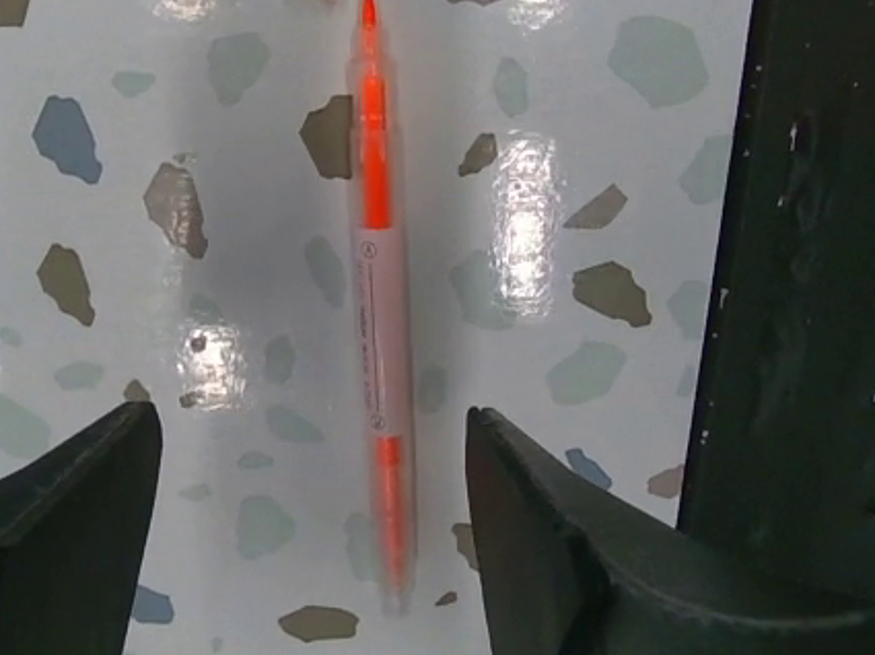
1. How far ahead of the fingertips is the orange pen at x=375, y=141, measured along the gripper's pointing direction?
around 1.9 inches
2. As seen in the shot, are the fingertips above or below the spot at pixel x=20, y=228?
below
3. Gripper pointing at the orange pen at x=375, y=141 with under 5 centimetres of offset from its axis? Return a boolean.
true
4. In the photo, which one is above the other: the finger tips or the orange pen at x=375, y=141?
the orange pen at x=375, y=141
